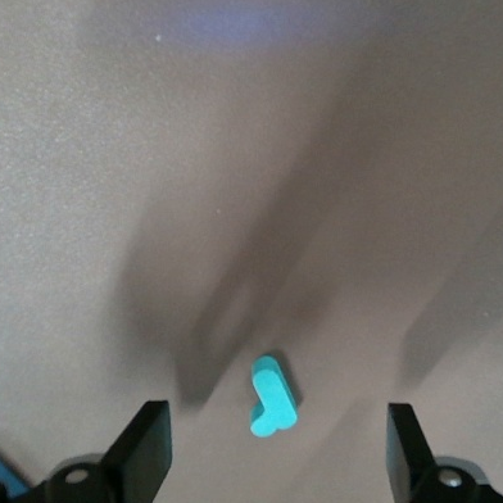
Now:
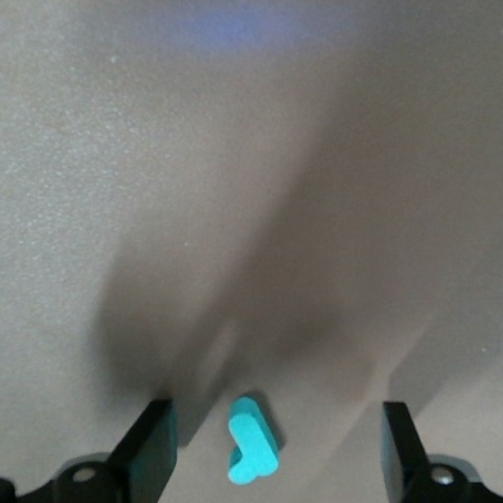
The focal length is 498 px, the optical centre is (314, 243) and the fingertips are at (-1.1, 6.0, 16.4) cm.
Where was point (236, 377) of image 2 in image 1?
[257, 335]
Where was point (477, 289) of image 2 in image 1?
[481, 257]
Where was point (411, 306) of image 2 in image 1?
[420, 272]
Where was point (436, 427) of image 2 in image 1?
[441, 387]
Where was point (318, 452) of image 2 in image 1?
[334, 408]
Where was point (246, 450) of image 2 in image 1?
[268, 404]
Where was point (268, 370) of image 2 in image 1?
[288, 329]
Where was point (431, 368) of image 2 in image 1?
[438, 331]
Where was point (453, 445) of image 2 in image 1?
[456, 403]
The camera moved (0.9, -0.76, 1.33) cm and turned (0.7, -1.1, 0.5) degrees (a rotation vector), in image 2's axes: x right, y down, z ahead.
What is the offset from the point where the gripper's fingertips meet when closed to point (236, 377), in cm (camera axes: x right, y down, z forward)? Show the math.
Match in image 1: (257, 335)
Lens distortion: small
With the camera's turn undone = (257, 335) rotated by (-0.7, 1.1, -0.5) degrees = (267, 342)
Shift in y = 342 − 377 = -35 px
Pixels from centre = 342 − 243 = 99 px
Depth = (focal length × move down − pixels from centre × move ahead) ÷ shift = (498 × (-0.76) − 99 × 1.33) ÷ (-35) = (-378.48 − 131.67) ÷ (-35) = -510.15 ÷ (-35) = 14.6 cm
Right of the camera = (x − centre x) × depth ÷ focal length = (236 − 314) × 14.6 ÷ 498 = -2.3 cm
Down from the camera = (y − centre y) × depth ÷ focal length = (377 − 243) × 14.6 ÷ 498 = 3.9 cm
From the fingertips = (right, down, depth) − fingertips = (-2.3, 3.9, 14.6) − (-1.1, 6.0, 16.4) = (-1.2, -2.1, -1.8) cm
Between the fingers? no
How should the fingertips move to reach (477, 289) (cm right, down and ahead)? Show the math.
Match in image 1: (481, 257)
Lens distortion: small
With the camera's turn undone = (481, 257) rotated by (-0.7, 1.1, -0.5) degrees = (492, 262)
Shift in y = 262 − 289 = -27 px
Pixels from centre = 262 − 243 = 19 px
Depth = (focal length × move down − pixels from centre × move ahead) ÷ shift = (498 × (-0.76) − 19 × 1.33) ÷ (-27) = (-378.48 − 25.27) ÷ (-27) = -403.75 ÷ (-27) = 15.0 cm
Right of the camera = (x − centre x) × depth ÷ focal length = (477 − 314) × 15.0 ÷ 498 = 4.9 cm
Down from the camera = (y − centre y) × depth ÷ focal length = (289 − 243) × 15.0 ÷ 498 = 1.4 cm
From the fingertips = (right, down, depth) − fingertips = (4.9, 1.4, 15.0) − (-1.1, 6.0, 16.4) = (6.0, -4.6, -1.4) cm
Between the fingers? no
